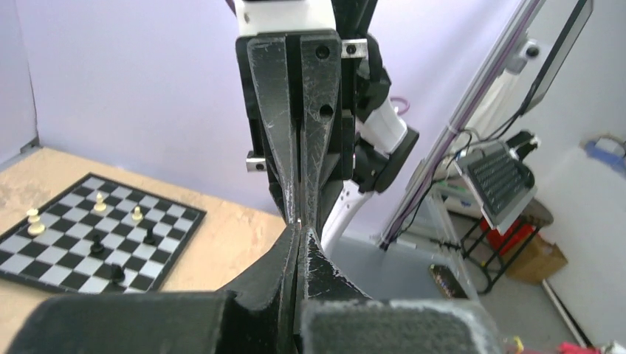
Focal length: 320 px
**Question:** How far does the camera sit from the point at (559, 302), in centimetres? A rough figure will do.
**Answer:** 234 centimetres

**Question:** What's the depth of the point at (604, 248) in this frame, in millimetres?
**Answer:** 2155 millimetres

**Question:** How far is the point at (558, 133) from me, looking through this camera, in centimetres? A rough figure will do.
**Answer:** 237 centimetres

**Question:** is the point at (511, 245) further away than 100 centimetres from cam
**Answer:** Yes

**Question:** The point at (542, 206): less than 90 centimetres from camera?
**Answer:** No

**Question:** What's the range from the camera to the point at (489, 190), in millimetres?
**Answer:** 726 millimetres

